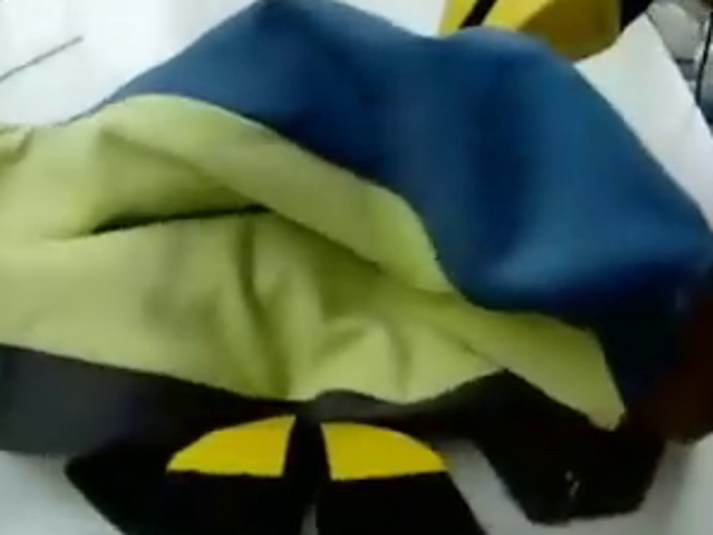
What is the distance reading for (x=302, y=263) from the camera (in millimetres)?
128

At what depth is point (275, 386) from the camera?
0.12m

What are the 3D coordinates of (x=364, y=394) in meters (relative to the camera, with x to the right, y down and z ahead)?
(0.002, 0.031, 0.123)

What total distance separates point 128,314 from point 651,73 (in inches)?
16.74

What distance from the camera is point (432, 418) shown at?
127 millimetres

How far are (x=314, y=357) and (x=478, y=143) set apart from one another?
0.208 ft

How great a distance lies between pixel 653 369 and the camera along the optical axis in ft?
0.32

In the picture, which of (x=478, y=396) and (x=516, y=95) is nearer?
(x=516, y=95)

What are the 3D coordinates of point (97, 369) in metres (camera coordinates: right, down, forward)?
(-0.056, 0.024, 0.100)

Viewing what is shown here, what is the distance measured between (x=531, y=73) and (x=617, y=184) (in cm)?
3.0

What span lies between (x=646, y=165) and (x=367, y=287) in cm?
7.4

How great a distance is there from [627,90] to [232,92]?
12.65 inches

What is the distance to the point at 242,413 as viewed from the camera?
115mm

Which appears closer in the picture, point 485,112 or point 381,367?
point 485,112

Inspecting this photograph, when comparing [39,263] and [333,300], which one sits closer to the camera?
[39,263]

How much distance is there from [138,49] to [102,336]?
1.249ft

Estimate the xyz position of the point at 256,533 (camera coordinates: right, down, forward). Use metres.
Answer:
(-0.015, 0.043, 0.072)

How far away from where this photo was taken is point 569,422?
0.442ft

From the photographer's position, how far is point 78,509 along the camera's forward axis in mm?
112

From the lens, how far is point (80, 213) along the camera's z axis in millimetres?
119

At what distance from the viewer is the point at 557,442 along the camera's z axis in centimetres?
13.3
